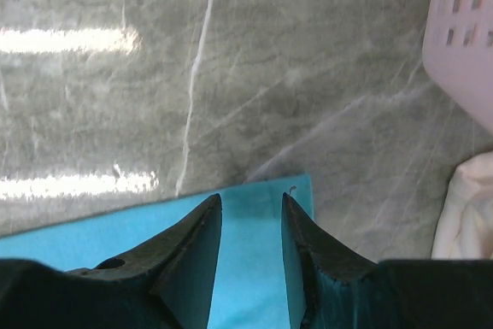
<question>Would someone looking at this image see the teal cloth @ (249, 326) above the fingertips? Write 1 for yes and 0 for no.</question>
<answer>0</answer>
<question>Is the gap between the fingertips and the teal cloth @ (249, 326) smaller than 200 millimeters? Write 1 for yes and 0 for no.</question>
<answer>1</answer>
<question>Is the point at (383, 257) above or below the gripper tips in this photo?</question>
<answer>below</answer>
